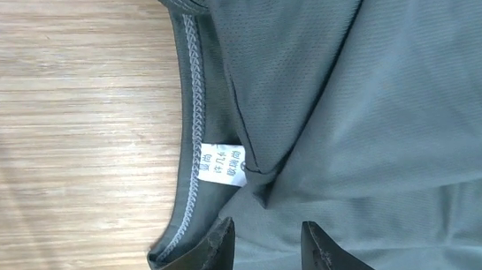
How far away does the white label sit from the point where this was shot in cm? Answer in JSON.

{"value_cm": 18.0}

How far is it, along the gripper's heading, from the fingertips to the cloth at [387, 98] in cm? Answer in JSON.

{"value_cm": 4.2}

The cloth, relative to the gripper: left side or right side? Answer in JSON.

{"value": "right"}

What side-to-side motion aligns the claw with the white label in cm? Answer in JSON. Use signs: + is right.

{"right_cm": -2.5}

